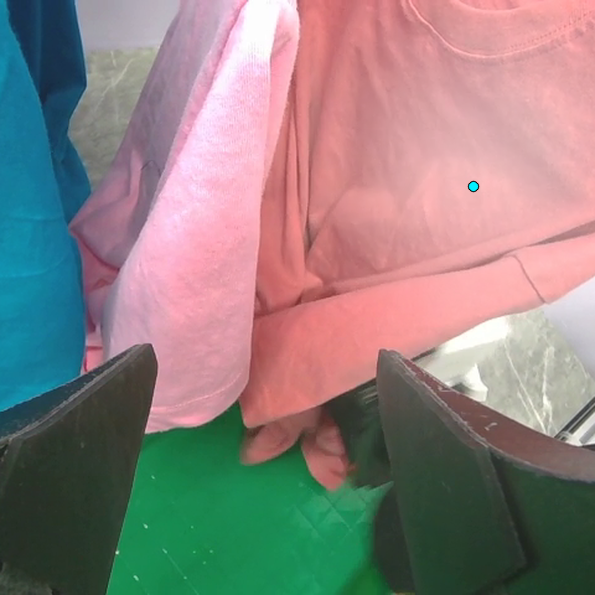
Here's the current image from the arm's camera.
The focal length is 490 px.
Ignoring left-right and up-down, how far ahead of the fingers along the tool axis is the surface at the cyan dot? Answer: 5.5 inches
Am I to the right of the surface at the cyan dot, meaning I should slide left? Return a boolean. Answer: false
